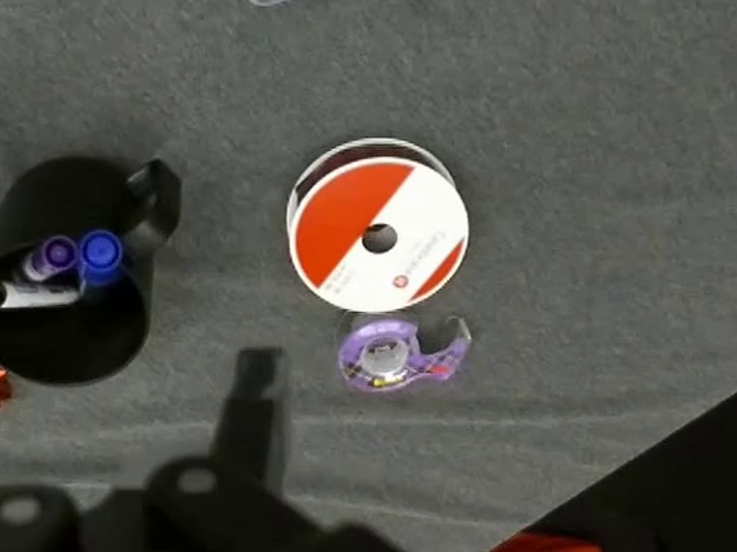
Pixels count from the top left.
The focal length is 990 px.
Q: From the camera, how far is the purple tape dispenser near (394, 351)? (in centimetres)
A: 59.5
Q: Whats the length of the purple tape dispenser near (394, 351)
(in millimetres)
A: 78
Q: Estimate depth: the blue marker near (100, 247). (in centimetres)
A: 37.2
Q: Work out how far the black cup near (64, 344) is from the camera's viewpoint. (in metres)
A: 0.495
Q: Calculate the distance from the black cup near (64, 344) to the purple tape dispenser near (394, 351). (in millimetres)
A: 194
